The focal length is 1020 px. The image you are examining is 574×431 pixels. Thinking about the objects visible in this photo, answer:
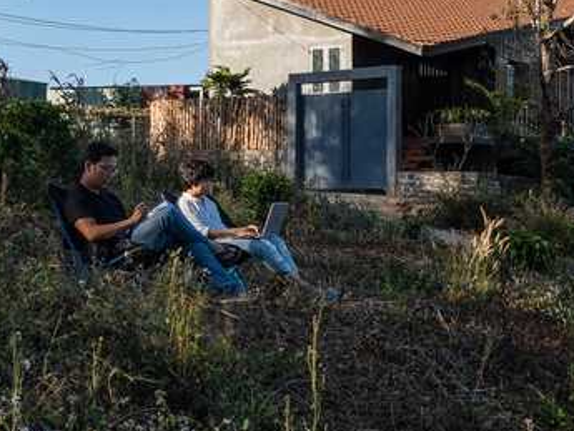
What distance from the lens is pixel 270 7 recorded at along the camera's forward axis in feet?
76.5

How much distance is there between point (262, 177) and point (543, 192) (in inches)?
254

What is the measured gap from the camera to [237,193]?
13554mm

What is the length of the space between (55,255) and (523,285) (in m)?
4.00

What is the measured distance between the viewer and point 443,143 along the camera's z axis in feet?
67.2

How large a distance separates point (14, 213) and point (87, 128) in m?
3.99

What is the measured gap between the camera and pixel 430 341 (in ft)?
21.6

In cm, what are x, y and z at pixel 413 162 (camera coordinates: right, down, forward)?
(247, -104, 1982)

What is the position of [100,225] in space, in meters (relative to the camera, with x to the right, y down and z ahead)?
(-1.26, 0.06, 7.06)

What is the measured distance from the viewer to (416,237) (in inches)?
483

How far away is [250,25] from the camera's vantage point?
927 inches

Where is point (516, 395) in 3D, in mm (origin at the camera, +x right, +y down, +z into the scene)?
(1380, 1081, 6091)

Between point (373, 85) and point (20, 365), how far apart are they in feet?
57.6

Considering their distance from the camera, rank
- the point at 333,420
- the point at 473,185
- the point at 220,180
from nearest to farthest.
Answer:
the point at 333,420 → the point at 220,180 → the point at 473,185

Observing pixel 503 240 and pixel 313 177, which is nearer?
pixel 503 240

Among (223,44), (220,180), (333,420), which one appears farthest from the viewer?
(223,44)

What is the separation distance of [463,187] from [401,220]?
3401 millimetres

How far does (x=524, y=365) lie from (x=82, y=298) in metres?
2.82

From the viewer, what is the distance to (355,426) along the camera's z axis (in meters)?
5.30

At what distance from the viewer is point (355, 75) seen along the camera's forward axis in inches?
720

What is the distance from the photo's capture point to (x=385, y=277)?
8470 millimetres

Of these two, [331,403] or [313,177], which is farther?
[313,177]

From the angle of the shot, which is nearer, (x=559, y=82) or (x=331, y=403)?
(x=331, y=403)
